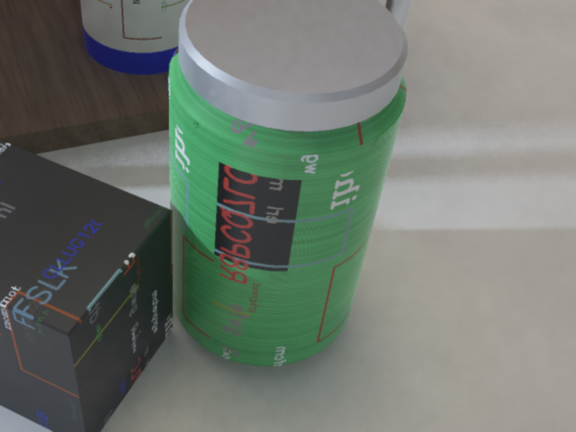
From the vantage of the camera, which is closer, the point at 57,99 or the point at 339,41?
the point at 339,41

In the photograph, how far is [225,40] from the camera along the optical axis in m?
0.248

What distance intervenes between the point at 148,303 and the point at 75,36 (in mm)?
225

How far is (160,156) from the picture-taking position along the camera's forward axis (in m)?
0.421

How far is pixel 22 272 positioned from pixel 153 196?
0.142 metres

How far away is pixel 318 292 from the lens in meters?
0.300

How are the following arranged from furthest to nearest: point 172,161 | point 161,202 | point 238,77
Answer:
point 161,202, point 172,161, point 238,77

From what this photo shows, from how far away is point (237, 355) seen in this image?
32.5cm

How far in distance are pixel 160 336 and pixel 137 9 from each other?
18.2 cm

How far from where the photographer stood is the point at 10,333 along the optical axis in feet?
0.867

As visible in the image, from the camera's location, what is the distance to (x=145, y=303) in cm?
30.1

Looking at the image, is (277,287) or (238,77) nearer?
(238,77)

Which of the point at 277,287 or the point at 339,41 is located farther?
the point at 277,287

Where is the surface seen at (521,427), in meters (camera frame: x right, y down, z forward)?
(0.098, 0.089, 0.328)

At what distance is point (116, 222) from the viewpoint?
28.2 cm

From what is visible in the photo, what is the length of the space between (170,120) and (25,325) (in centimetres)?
8.5

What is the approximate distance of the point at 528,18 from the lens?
1.841 ft

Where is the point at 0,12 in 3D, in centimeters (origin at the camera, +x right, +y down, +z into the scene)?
(-17.4, -12.4, 47.4)

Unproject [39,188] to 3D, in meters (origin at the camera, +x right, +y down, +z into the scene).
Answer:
(-0.092, -0.010, 0.290)

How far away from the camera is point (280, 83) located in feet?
0.773

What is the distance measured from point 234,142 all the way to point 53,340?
0.087 meters

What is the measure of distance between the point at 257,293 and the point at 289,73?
92 millimetres

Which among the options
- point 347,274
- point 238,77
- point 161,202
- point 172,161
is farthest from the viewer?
point 161,202
